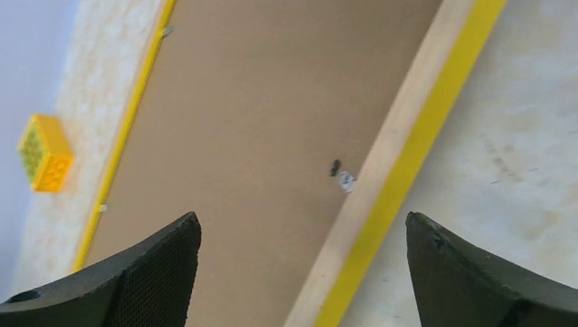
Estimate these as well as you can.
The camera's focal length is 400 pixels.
the spot at pixel [467, 192] distance to camera ... 8.4 in.
line length the spot at pixel [468, 109] to the spot at pixel [531, 315] ... 6.8 in.
the spot at pixel [531, 315] z-depth ... 2.5 in.
distance camera to the spot at pixel [500, 143] ... 8.1 in.
distance camera to the spot at pixel [29, 138] ... 21.8 in.
camera range to the spot at pixel [262, 111] ... 11.3 in.
range offset the spot at pixel [468, 109] behind the spot at pixel [550, 261] ... 1.3 in.
3D distance between the spot at pixel [262, 111] and the spot at pixel [29, 138] ... 16.9 in.
